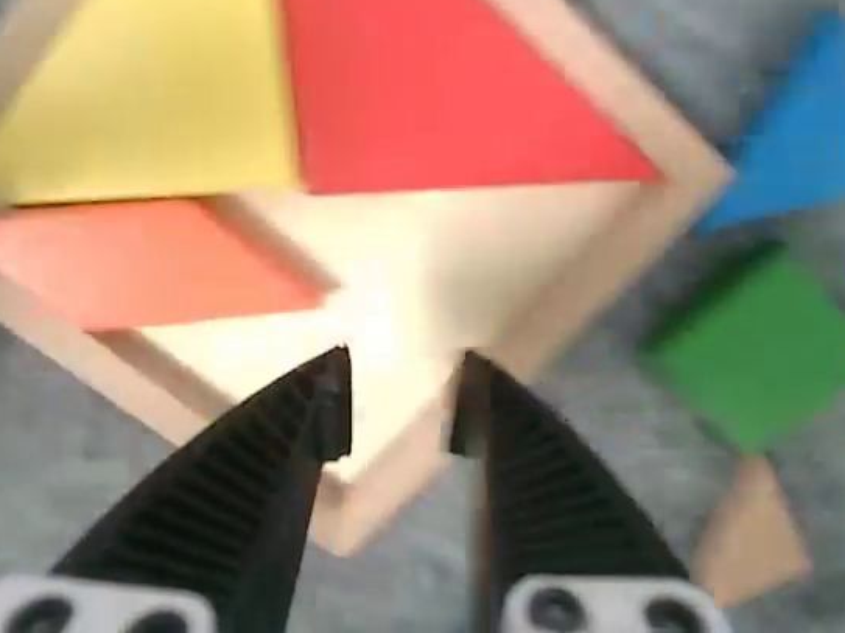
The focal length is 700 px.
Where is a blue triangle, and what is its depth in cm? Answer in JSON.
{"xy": [803, 129], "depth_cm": 13.5}
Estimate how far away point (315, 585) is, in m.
0.178
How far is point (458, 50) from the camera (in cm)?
12.9
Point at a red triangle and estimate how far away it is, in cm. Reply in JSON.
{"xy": [422, 75], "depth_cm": 13.1}
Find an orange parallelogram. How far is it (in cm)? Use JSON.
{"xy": [126, 268], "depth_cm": 14.3}
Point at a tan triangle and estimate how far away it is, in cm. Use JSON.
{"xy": [747, 542], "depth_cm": 16.5}
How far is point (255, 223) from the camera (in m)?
0.147
